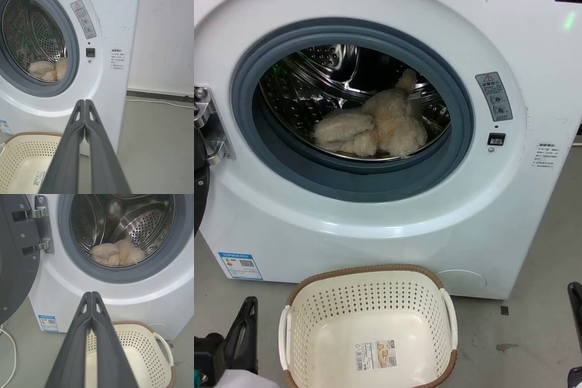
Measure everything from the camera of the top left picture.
<question>How far does the camera sit from the point at (160,186)? Measure in m. Leave out the unit.</question>
<answer>0.537</answer>
<question>What's the z-distance of the plush near (48,69) from the camera? Measure in m. Leave out the unit.</question>
<answer>0.563</answer>
<question>Tell me which of the point at (191,155) and the point at (111,134) is more distant from the lens.</question>
<answer>point at (191,155)</answer>
